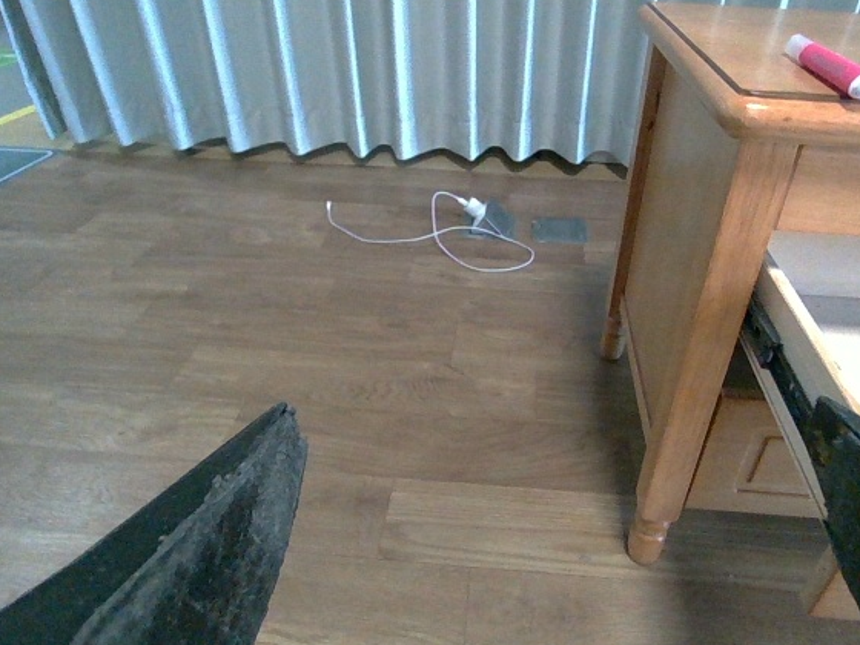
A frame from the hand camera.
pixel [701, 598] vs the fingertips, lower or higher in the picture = lower
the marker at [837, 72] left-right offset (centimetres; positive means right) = 20.5
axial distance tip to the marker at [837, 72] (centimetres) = 31.4
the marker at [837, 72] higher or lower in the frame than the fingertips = higher
